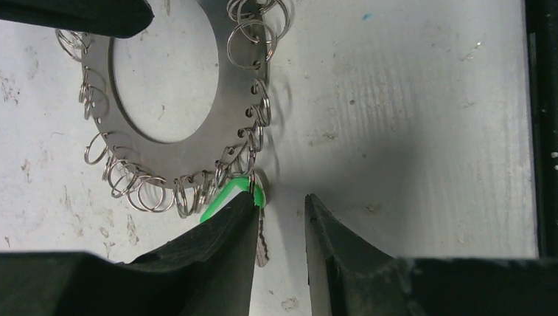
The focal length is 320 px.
> How far from the camera would you say the spot at pixel (x=492, y=107) is? In mm, please. Digits only.
112
> how far away is the spot at pixel (x=399, y=240) from the camera in this shot
In mm, please. Digits only.
136
> How far back from the lens is the spot at pixel (x=121, y=235)? In mm, please. Digits only.
229
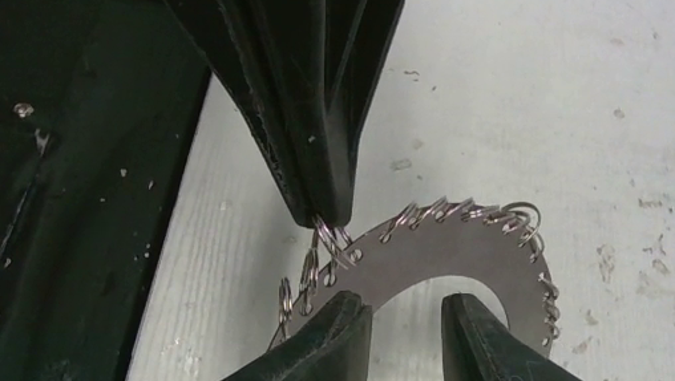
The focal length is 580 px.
> How far from the camera would you say the spot at pixel (x=294, y=98) is? In mm, please. Digits only.
149
> how far away is the spot at pixel (x=669, y=296) from the camera in this shot
In mm, please. Digits only.
287
> How far back from the lens is the spot at pixel (x=376, y=48)? In mm, please. Digits only.
182
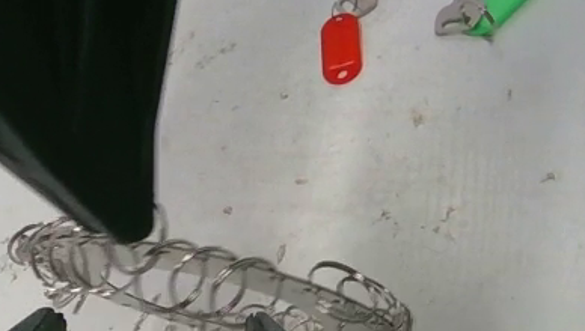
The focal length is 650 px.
> How far from the camera would you say the spot at pixel (x=397, y=170) is? In mm, please. Digits only.
338
> how far away is the spot at pixel (x=85, y=35) from the camera in this shot
In mm, please. Digits only.
130
> How far back from the lens is the spot at pixel (x=545, y=115)? In mm, please. Digits only.
327
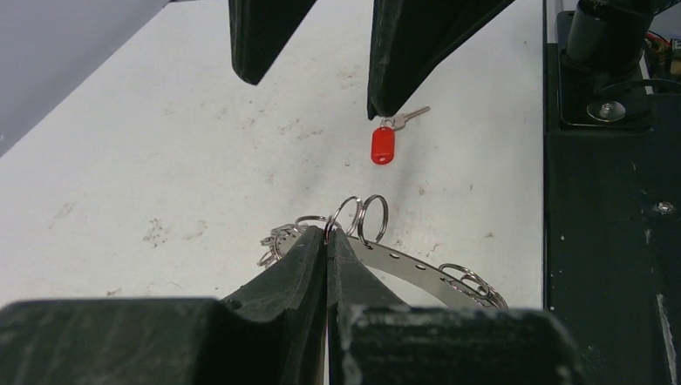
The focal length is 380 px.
> How far from the camera would you say the spot at pixel (x=35, y=20) is? In mm, please. Digits only.
589
> how far away is the spot at pixel (x=324, y=70) from the camera in this shot
In mm, please. Digits only.
491
> How far back from the lens is the spot at pixel (x=520, y=261)? In mm, please. Digits only.
278
